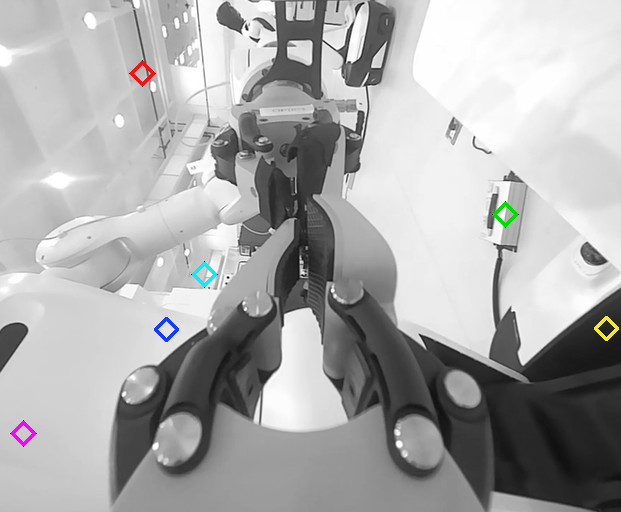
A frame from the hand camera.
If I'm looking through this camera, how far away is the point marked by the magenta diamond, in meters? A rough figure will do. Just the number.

0.30

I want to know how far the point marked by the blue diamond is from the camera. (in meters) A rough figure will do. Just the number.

0.41

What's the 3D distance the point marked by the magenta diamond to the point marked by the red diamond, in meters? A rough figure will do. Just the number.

7.98

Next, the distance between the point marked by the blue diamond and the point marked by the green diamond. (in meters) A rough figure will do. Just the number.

1.22

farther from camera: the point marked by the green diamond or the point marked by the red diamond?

point marked by the red diamond

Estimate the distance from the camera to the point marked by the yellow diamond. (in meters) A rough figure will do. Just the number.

0.58

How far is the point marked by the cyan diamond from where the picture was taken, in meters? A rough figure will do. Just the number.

6.16

